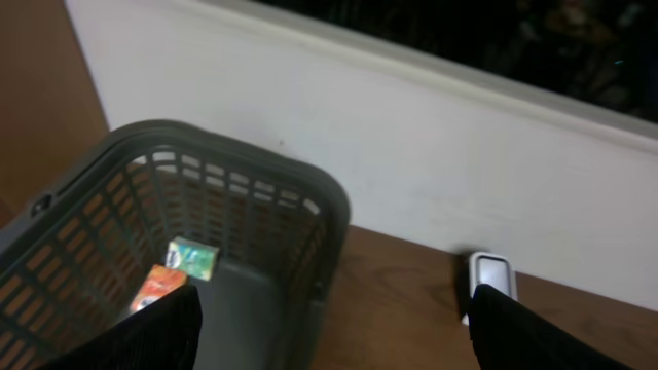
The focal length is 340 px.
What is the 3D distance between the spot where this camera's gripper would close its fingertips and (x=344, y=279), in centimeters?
57.3

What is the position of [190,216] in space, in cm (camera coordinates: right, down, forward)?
(-21.9, 4.8, 52.0)

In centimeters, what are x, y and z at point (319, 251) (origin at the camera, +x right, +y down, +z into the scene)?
(-1.5, 8.2, 41.7)

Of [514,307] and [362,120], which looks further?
[362,120]

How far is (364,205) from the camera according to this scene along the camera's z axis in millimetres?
680

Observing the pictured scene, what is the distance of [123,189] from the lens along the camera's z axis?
42.4 centimetres

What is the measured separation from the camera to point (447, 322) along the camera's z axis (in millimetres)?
630

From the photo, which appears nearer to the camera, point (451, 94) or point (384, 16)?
point (451, 94)

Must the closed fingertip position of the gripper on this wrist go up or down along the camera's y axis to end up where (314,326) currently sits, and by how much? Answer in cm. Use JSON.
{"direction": "down", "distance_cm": 10.2}

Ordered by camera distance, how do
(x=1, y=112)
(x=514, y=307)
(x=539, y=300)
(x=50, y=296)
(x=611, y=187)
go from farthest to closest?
1. (x=539, y=300)
2. (x=611, y=187)
3. (x=1, y=112)
4. (x=50, y=296)
5. (x=514, y=307)

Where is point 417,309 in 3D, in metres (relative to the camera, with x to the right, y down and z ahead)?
(0.165, 0.238, 0.635)

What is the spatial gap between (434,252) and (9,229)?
68.4 centimetres

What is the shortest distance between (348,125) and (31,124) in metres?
0.481

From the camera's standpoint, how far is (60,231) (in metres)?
0.349

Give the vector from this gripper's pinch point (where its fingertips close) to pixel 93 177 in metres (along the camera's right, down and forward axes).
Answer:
(-0.262, -0.043, 0.270)

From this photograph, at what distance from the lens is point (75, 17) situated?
1.644 feet

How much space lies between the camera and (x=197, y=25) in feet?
1.567

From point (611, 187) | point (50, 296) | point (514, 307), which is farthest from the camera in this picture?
point (611, 187)

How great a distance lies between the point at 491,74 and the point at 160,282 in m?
0.595

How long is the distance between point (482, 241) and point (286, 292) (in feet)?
1.364

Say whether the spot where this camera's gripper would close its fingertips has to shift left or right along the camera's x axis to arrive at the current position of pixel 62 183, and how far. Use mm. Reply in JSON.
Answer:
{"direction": "left", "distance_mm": 272}

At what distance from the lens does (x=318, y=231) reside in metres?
0.439

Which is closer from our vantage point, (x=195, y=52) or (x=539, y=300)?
(x=195, y=52)

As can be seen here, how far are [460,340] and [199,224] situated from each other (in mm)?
505

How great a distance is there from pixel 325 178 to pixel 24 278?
0.321m

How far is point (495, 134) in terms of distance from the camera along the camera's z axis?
1.672ft

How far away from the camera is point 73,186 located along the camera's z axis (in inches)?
13.53
